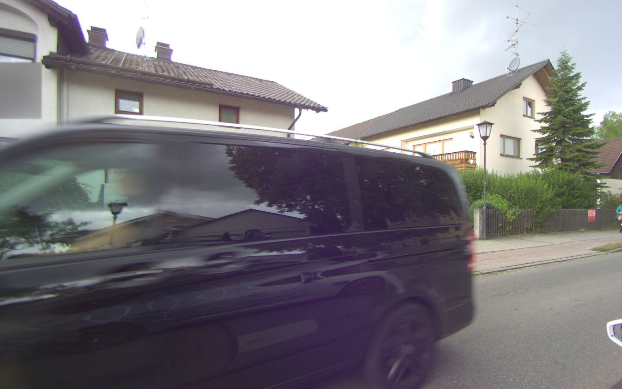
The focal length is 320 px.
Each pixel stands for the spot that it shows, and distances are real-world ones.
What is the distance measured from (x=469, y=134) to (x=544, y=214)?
7.54 metres

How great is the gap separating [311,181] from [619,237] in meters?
15.3

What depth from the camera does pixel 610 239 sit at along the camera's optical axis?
36.8 feet

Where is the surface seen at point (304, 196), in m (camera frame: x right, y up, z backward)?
(-0.06, 0.00, -2.07)

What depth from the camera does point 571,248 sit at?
32.4 ft

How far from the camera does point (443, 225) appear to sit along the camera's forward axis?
105 inches

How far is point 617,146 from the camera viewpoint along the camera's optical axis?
35.9 meters

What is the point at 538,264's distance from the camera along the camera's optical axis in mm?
7543

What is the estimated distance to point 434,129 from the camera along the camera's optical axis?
22.0 meters

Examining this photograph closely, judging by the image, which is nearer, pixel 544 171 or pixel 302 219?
pixel 302 219

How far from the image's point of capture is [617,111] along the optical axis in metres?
40.9

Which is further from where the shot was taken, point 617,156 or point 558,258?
point 617,156

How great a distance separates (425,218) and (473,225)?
454mm

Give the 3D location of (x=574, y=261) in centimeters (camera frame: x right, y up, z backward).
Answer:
(647, -153, -791)

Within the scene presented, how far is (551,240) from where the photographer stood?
1141 cm

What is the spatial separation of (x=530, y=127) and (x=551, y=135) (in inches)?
151

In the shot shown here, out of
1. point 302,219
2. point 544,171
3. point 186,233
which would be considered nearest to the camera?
point 302,219

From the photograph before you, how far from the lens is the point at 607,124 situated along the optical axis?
40.7 m

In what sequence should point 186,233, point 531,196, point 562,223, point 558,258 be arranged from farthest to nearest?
point 562,223 → point 531,196 → point 558,258 → point 186,233

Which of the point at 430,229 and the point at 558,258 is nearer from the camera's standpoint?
the point at 430,229

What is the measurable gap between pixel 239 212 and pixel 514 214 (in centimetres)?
1427

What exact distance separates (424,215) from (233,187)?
1676 mm

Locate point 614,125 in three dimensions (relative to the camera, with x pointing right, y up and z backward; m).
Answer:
(37.29, 8.47, -39.48)
